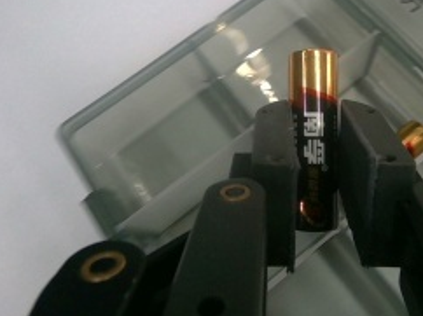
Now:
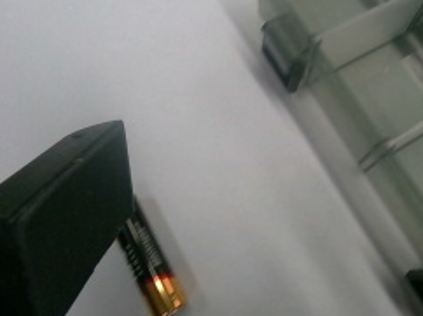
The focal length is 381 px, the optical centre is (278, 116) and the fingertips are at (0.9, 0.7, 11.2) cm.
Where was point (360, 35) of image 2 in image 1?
[178, 200]
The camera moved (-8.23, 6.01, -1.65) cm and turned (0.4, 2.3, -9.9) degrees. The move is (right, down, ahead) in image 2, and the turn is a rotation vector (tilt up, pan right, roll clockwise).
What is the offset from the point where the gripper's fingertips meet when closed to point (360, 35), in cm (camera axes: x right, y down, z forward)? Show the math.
Same point in image 1: (178, 200)
Lens distortion: small
With the camera's turn undone = (178, 200) rotated by (-0.4, -2.3, 9.9) degrees = (148, 184)
Shift in x = 148 - 360 = -212 px
Pixels from centre = 148 - 278 = -130 px
Depth = (focal length * move right - pixels from centre * move ahead) / shift = (381 * (-8.23) - (-130) * (-1.65)) / (-212) = (-3135.63 - 214.5) / (-212) = -3350.13 / (-212) = 15.8 cm
Right of the camera = (x - centre x) * depth / focal length = (360 - 278) * 15.8 / 381 = 3.4 cm
Down from the camera = (y - centre y) * depth / focal length = (35 - 116) * 15.8 / 381 = -3.4 cm
Offset = (right, down, depth) - fingertips = (3.4, -3.4, 15.8) - (0.9, 0.7, 11.2) = (2.5, -4.1, 4.6) cm
Between the fingers? no
